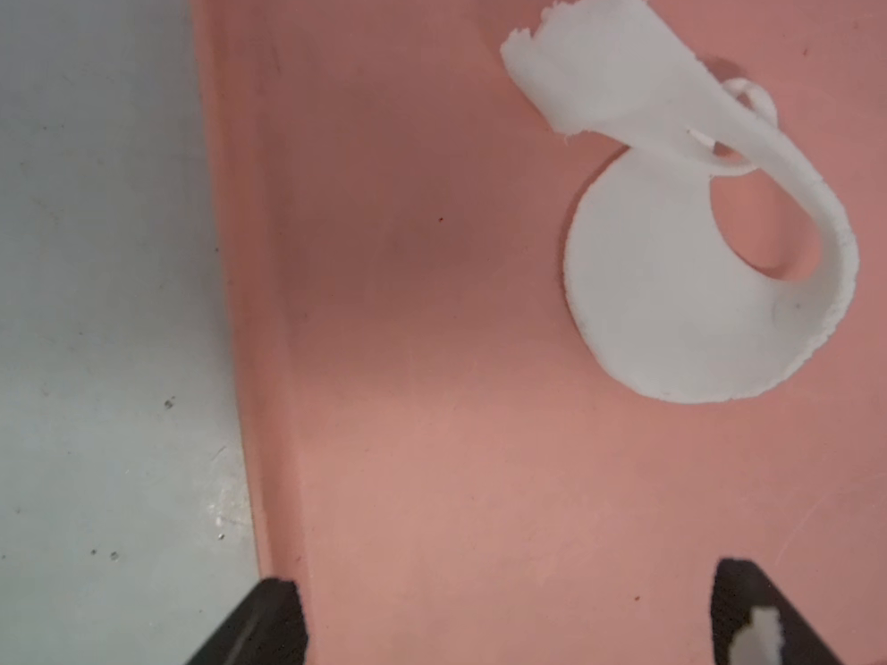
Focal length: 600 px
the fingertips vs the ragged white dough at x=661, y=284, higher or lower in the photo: lower
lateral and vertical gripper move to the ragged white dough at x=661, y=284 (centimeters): 5.0 to the right / 1.1 up
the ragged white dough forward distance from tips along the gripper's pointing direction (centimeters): 7.4
